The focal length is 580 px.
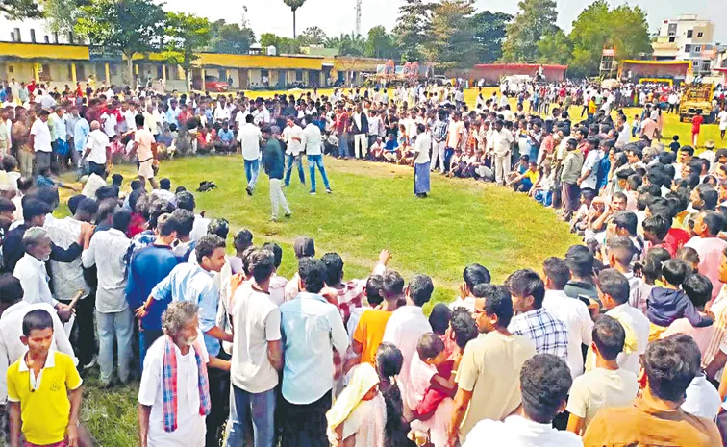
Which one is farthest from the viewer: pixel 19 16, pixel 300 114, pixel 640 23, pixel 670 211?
pixel 640 23

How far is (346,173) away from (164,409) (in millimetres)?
11938

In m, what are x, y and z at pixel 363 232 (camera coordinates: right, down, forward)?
(-0.01, 0.15, 9.78)

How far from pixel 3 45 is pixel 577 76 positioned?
57590 mm

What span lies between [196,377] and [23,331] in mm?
1029

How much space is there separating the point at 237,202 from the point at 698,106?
80.3 ft

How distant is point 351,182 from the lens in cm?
1379

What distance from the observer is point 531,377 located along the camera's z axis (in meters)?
2.51

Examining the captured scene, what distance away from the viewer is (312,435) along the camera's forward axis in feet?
12.8

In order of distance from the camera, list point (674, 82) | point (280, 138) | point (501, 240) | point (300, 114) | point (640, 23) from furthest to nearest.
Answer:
point (640, 23) > point (674, 82) > point (300, 114) > point (280, 138) > point (501, 240)

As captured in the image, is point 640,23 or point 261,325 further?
point 640,23

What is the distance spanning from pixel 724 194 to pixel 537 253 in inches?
105

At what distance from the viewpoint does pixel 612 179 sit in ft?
30.8

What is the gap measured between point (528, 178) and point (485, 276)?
926cm

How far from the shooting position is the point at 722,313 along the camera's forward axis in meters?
4.03

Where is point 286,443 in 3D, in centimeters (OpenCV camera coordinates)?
(-54, 152, 399)

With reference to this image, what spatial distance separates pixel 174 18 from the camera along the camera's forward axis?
40094 mm

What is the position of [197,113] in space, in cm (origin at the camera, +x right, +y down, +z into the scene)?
(-516, -341, 1794)

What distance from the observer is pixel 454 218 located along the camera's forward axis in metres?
10.8

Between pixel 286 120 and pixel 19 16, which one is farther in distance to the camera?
pixel 19 16

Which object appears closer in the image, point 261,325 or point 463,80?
point 261,325

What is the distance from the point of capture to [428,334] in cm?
351

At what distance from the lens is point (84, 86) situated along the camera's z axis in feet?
122
